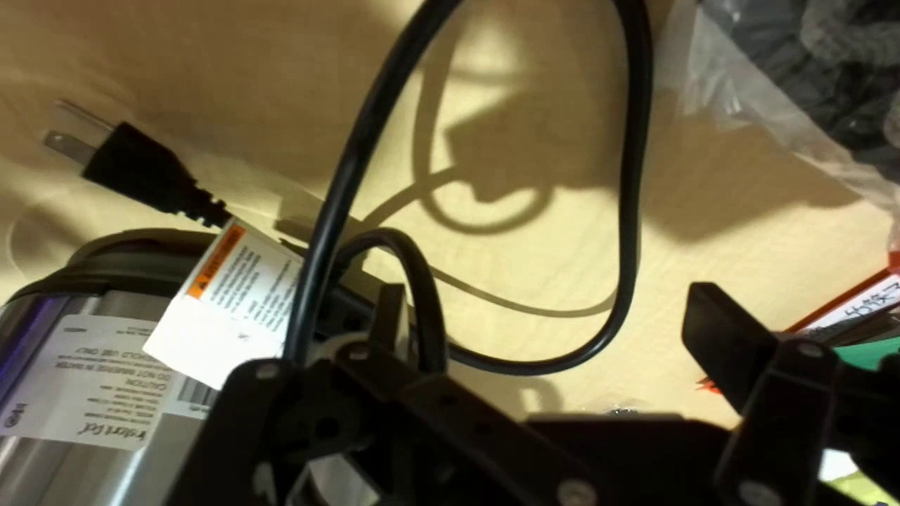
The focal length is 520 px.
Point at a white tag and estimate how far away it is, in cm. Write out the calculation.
Pixel: (88, 396)
Edges: (27, 372), (168, 388)
Size in pixels = √((168 − 27)² + (388 − 372)²) = 142 px
Actual size ≈ 6.1 cm
Distance from the camera = focal length × actual size ÷ size in pixels = 520 × 6.1 ÷ 142 = 22.3 cm
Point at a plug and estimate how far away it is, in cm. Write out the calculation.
Pixel: (132, 166)
Edges: (127, 197), (152, 139)
Size in pixels = √((152 − 127)² + (197 − 139)²) = 63 px
Actual size ≈ 2.9 cm
Distance from the camera = focal length × actual size ÷ size in pixels = 520 × 2.9 ÷ 63 = 23.9 cm
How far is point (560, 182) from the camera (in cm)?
22.1
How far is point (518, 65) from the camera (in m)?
0.179
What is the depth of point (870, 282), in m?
0.252
